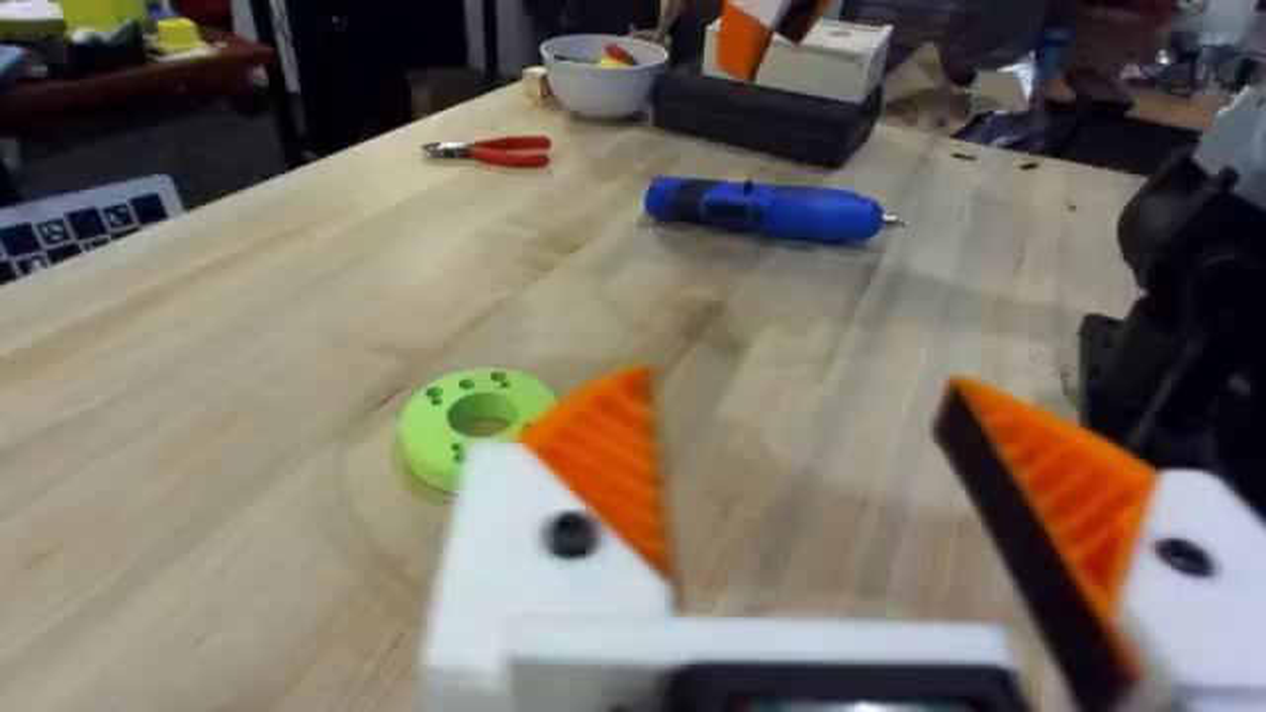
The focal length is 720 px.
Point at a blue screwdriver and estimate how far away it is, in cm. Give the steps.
Location: (762, 206)
Endpoints: (769, 236), (774, 185)
Apparent size = √((774 − 769)² + (236 − 185)²) = 51 px
Actual size ≈ 4.3 cm
Distance = focal length × actual size / apparent size = 720 × 4.3 / 51 = 60.7 cm
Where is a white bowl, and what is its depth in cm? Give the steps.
Location: (604, 70)
Endpoints: (546, 77), (657, 77)
Apparent size = 657 − 546 = 111 px
Actual size ≈ 12.8 cm
Distance = focal length × actual size / apparent size = 720 × 12.8 / 111 = 83.0 cm
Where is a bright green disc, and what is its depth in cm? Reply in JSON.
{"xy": [477, 420], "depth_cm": 41.7}
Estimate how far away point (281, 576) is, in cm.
33.2
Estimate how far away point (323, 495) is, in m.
0.37
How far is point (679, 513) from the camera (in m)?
0.38
